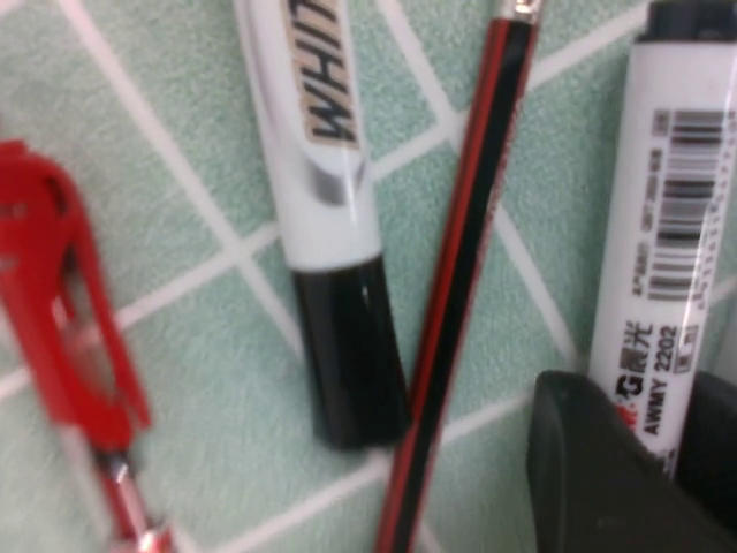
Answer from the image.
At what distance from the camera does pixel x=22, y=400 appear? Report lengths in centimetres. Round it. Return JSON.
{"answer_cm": 11}

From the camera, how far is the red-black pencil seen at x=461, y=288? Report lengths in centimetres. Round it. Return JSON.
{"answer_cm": 11}

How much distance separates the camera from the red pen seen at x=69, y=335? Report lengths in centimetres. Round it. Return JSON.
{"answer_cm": 11}

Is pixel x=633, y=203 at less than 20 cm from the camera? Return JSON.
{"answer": true}

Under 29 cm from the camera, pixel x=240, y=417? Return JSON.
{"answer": true}

